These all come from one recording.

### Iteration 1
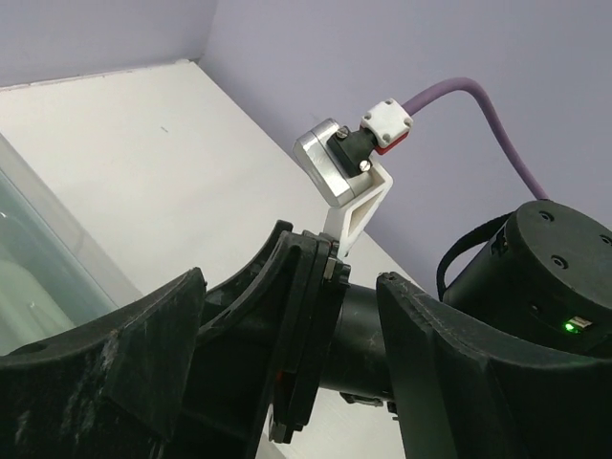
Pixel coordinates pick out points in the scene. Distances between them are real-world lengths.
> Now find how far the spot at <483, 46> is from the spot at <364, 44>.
16.4 cm
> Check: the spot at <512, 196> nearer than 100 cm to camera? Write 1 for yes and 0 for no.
1
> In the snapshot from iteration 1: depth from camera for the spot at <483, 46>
46.6 cm
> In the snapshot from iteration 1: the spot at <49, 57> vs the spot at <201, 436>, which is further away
the spot at <49, 57>

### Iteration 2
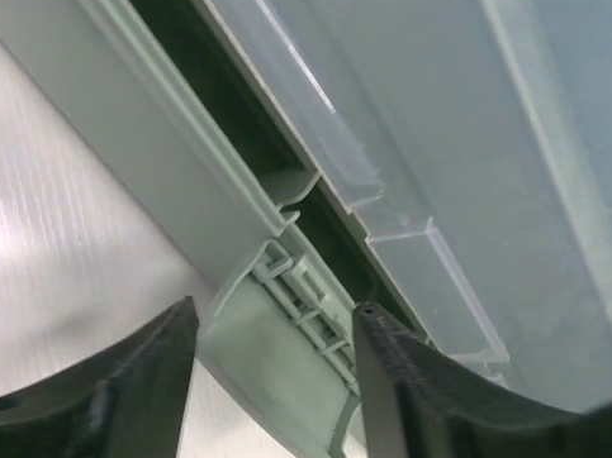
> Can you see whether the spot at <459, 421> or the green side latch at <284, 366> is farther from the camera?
the green side latch at <284, 366>
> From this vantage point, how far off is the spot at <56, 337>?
22.2 cm
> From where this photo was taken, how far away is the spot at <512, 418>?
6.4 cm

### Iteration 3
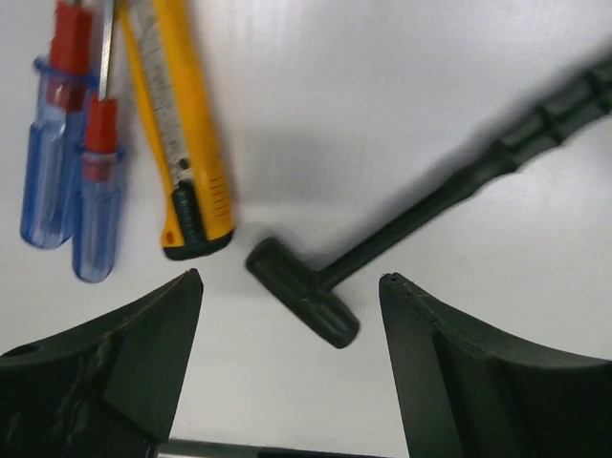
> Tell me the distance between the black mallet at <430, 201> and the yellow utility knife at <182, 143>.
11.6 cm
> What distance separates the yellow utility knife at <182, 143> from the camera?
16.5 cm
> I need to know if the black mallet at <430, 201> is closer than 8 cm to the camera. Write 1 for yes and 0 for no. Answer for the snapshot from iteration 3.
0
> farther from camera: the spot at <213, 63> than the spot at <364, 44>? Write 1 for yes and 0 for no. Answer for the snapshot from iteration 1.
1
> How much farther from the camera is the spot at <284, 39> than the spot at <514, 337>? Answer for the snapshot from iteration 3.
7.2 cm
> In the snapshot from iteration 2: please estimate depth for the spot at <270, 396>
18.1 cm
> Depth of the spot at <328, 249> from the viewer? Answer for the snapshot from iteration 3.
20.3 cm
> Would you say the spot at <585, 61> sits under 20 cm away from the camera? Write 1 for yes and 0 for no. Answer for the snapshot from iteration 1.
0
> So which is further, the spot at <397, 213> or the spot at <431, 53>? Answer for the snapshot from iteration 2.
the spot at <397, 213>
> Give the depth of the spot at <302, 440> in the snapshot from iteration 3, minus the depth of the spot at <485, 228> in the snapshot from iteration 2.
12.7 cm
